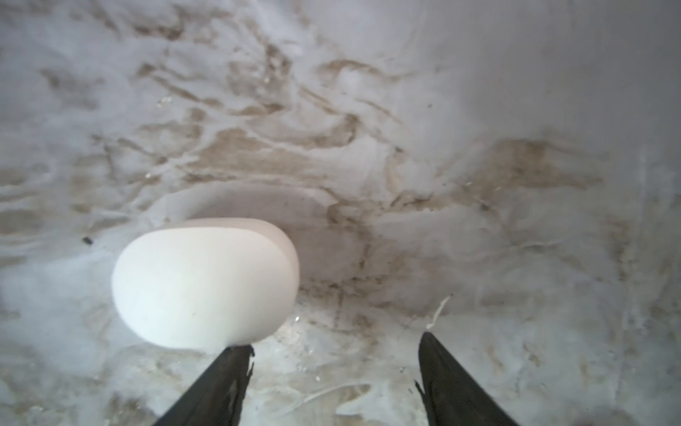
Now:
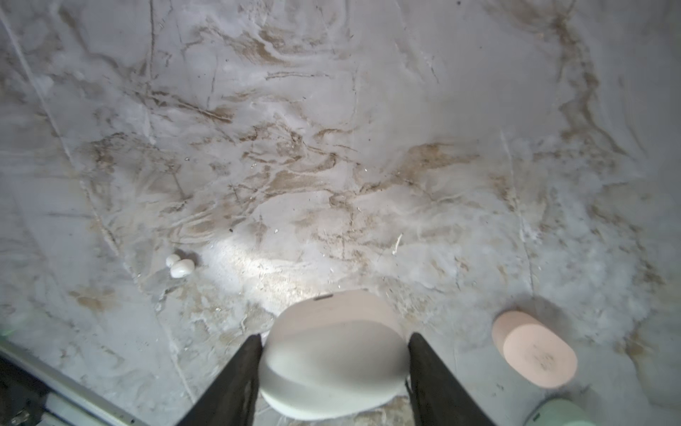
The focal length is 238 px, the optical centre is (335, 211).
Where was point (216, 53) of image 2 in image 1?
out of view
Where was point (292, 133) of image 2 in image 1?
[269, 49]
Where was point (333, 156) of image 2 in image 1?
[352, 122]
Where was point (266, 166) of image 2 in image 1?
[196, 110]
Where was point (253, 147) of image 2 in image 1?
[169, 57]
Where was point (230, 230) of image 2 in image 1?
[85, 240]
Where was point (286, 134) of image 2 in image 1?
[254, 47]
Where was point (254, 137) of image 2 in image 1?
[175, 35]
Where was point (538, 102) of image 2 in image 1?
out of view
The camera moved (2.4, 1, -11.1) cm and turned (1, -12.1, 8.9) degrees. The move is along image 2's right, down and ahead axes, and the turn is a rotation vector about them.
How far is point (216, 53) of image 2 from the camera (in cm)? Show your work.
Same point in image 1: out of view, so can't triangulate
Estimated depth: about 20.5 cm
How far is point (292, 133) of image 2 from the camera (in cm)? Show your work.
Same point in image 1: (269, 49)
Lens distortion: small, but non-square pixels can throw off triangulation
Estimated depth: about 20.8 cm
